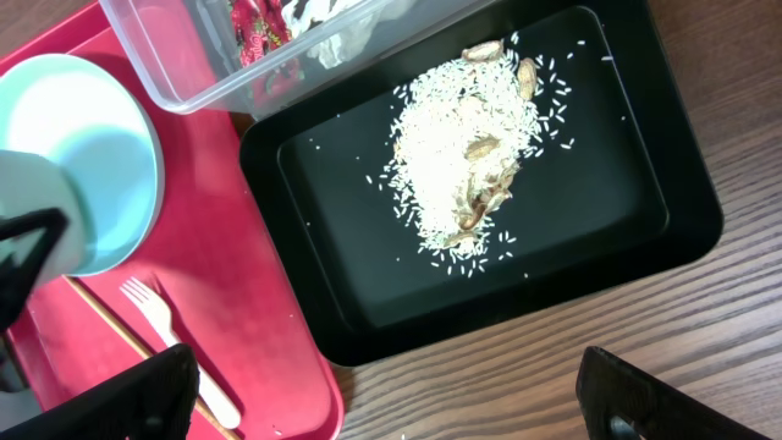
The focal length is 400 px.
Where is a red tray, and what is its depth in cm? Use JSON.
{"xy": [208, 251], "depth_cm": 33.5}
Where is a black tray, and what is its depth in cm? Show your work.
Pixel: (612, 214)
Endpoints: (276, 247), (679, 100)
Size in pixels = sqrt((679 - 276)^2 + (247 - 100)^2) = 429 px
True size: about 27.0 cm
Depth = focal length * true size / size in pixels = 400 * 27.0 / 429 = 25.2 cm
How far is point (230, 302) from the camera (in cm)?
33.7
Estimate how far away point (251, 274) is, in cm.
33.0
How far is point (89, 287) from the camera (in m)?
0.363
